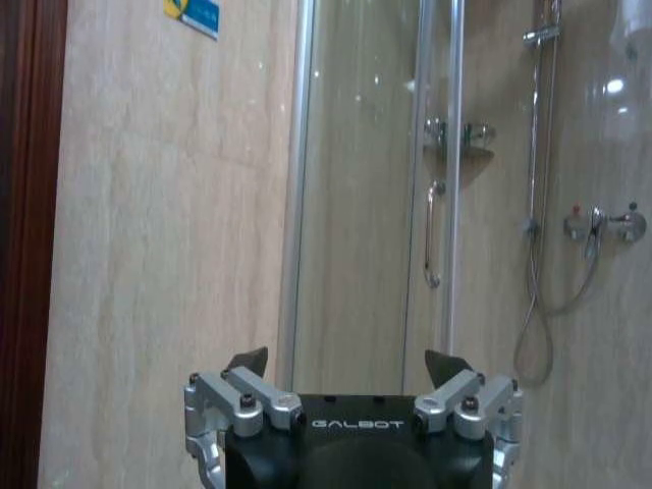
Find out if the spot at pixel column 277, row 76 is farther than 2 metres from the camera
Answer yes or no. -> No
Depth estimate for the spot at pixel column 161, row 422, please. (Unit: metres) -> Approximately 0.711 metres
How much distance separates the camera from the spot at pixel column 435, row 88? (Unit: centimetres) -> Approximately 64.3 centimetres
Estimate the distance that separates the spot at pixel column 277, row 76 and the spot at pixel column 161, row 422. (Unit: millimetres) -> Approximately 680 millimetres
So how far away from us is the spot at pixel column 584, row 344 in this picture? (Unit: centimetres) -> Approximately 107.6 centimetres
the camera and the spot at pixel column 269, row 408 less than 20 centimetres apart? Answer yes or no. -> Yes
